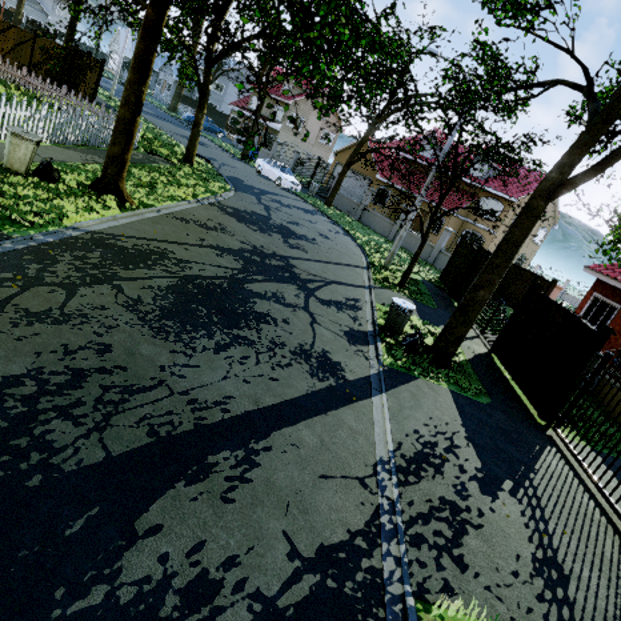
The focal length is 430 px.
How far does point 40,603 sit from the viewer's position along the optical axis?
10.2 ft

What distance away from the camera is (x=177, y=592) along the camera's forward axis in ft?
11.6

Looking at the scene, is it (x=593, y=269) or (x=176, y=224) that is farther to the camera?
(x=593, y=269)

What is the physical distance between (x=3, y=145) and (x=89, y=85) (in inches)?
671

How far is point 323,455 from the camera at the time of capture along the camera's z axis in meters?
5.77

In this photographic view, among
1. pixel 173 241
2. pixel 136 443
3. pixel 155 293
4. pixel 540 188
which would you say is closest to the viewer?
pixel 136 443

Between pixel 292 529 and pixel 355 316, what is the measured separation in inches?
295

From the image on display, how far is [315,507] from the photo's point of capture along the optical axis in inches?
193

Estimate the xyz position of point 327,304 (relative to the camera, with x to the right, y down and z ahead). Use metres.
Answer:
(0.48, -0.18, 11.44)

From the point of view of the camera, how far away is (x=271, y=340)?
816cm

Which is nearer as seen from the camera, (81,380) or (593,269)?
(81,380)

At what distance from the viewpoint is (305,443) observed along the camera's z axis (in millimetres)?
5845

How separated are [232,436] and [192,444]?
0.54 m

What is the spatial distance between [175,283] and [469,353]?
8519 mm

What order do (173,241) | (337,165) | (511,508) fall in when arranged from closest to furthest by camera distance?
1. (511,508)
2. (173,241)
3. (337,165)

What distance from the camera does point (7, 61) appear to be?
18347 mm

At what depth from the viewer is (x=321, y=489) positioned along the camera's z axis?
5180 millimetres

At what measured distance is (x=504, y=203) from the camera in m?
33.8

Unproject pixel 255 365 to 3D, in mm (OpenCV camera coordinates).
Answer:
(-885, 897, 7103)

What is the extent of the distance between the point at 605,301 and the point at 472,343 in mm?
8330

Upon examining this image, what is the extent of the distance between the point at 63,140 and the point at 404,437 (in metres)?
14.3

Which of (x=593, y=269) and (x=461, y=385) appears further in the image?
(x=593, y=269)

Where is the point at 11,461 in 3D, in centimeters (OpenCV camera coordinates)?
(-262, 132, 396)
